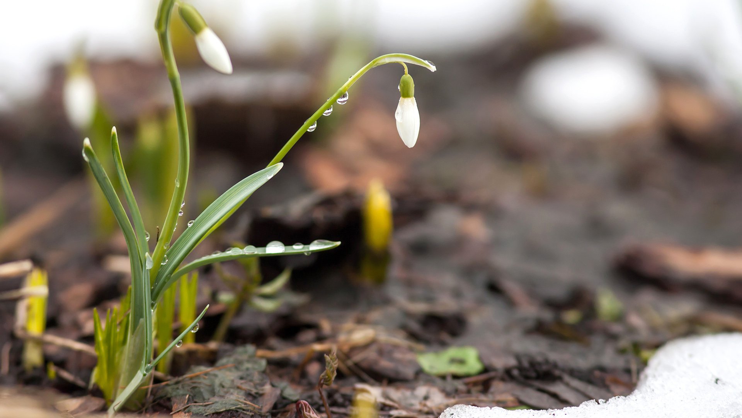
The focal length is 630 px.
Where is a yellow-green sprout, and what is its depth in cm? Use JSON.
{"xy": [35, 318], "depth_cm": 19.9}
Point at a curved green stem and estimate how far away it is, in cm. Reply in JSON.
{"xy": [331, 100], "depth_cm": 16.0}
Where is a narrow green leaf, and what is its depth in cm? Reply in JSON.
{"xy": [257, 253], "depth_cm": 15.8}
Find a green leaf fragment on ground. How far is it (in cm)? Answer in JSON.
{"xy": [452, 361], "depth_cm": 20.2}
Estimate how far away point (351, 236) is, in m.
0.255
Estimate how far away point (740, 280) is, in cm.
28.9
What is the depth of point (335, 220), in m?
0.243
